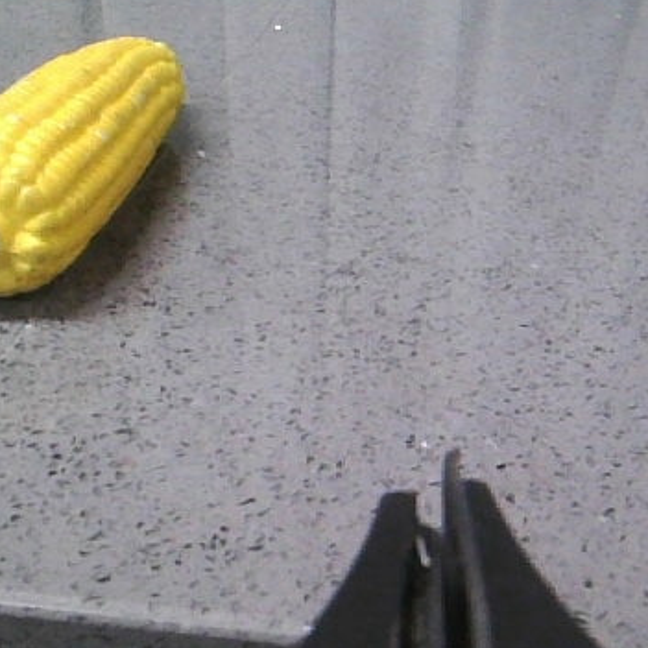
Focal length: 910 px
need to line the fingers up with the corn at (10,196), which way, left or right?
I'm going with left.
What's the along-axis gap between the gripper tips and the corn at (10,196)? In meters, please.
0.144 m along the approach axis.
